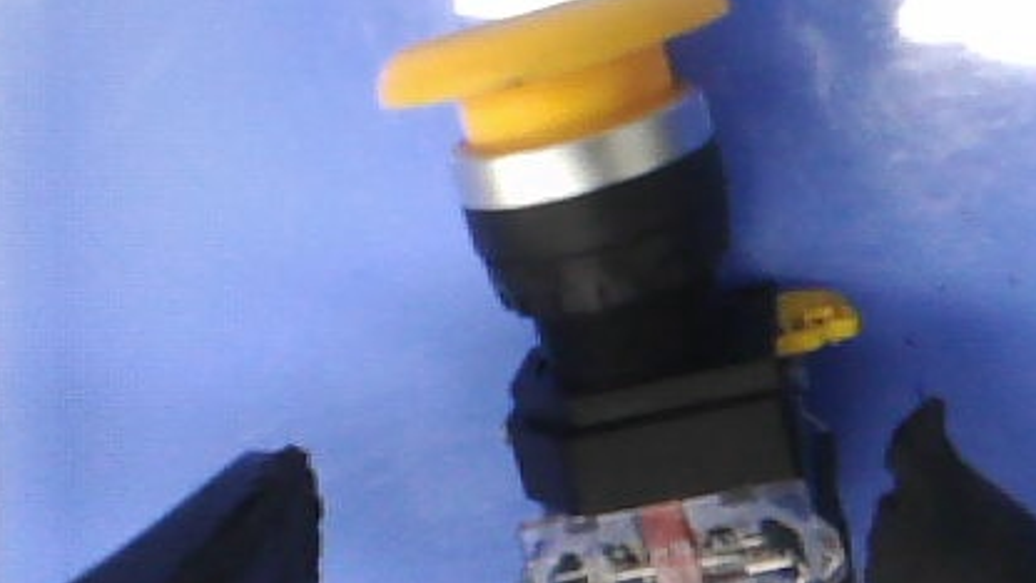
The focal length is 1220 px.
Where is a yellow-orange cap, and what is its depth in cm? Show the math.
Pixel: (571, 71)
Edge pixels: (542, 10), (577, 135)
Size in the image = sqrt((577 - 542)^2 + (135 - 10)^2) = 130 px
Actual size ≈ 1.3 cm
Distance from the camera = focal length * actual size / size in the image = 1220 * 1.3 / 130 = 12.2 cm
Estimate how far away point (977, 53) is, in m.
0.149
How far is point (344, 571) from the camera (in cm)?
17.9
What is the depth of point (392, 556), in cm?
17.7
